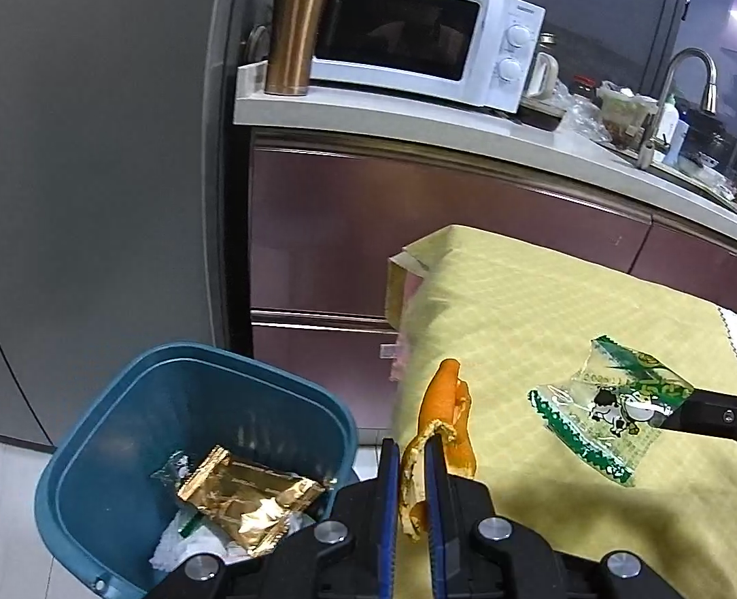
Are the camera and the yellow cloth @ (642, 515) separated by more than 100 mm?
yep

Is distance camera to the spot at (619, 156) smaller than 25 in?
nope

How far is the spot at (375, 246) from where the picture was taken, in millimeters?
678 mm

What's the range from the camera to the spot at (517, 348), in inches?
11 in

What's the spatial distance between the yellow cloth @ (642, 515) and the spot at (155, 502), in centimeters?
39 cm

